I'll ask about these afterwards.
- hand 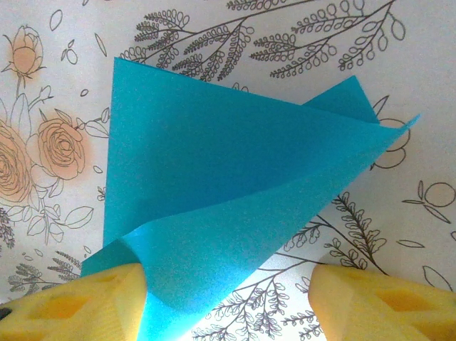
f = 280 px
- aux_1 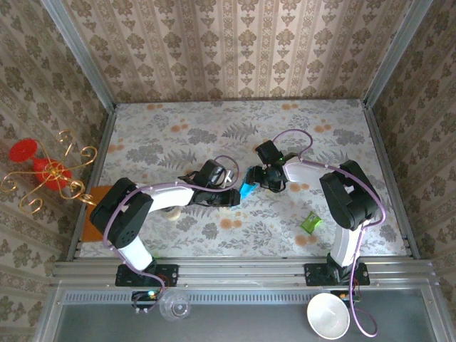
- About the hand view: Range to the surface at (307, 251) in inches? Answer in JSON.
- {"estimate_in": 3.5}
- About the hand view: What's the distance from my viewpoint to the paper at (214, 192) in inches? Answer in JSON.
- {"estimate_in": 3.5}
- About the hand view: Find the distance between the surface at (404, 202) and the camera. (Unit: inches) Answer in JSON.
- {"estimate_in": 3.0}
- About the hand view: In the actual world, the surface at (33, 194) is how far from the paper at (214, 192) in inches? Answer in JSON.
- {"estimate_in": 3.8}
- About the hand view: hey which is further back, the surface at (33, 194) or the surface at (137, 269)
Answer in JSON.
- {"estimate": "surface at (33, 194)"}
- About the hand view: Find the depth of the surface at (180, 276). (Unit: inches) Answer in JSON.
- {"estimate_in": 3.8}
